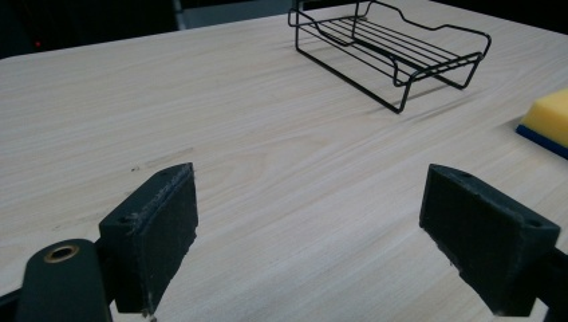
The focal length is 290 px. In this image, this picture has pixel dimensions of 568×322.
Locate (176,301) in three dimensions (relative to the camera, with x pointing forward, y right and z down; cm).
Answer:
(15.8, -5.9, 7.6)

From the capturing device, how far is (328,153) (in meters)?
0.250

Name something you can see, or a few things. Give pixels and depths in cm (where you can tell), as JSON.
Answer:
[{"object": "sponge", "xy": [548, 120], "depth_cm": 25.1}, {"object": "wire rack", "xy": [394, 51]}]

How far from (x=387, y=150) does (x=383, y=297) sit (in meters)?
0.131

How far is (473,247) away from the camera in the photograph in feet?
0.250

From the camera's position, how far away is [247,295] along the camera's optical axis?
160 millimetres

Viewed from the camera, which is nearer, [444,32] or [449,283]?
[449,283]

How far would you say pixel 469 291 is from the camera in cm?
16.2

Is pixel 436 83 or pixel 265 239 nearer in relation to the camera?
pixel 265 239

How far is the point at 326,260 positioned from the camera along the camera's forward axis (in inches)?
6.95

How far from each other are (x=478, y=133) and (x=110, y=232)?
0.310 meters

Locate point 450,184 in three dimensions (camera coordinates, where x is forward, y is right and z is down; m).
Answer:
(0.084, 0.048, 0.007)

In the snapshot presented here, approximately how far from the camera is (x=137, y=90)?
32.7 cm

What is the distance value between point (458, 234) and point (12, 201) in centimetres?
27.5

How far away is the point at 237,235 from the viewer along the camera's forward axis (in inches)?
7.45

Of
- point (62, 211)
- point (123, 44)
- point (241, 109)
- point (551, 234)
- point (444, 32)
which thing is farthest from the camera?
point (444, 32)

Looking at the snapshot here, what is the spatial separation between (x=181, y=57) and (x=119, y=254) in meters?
0.385

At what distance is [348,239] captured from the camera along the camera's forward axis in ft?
0.616
